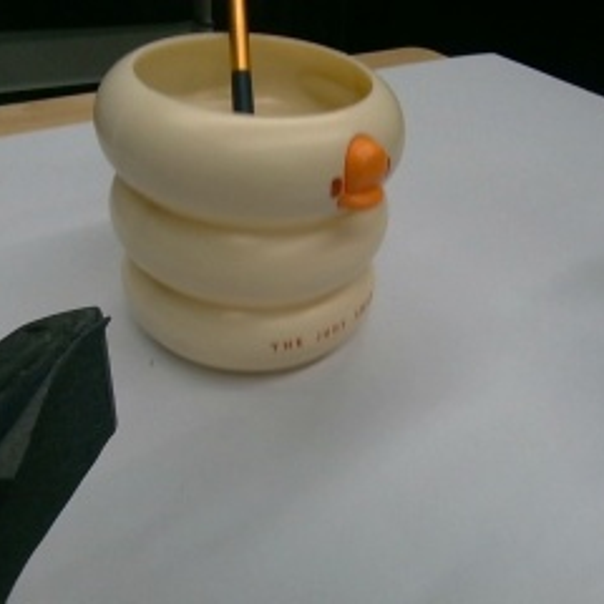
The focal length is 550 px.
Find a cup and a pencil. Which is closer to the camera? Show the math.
Cup: at (247, 200), depth ~ 15.4 cm
Pencil: at (240, 31), depth ~ 19.5 cm
Comparison: 15.4 < 19.5
Closer to the camera: cup
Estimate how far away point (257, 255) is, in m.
0.17
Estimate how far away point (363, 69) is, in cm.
19.2
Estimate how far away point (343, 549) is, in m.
0.16
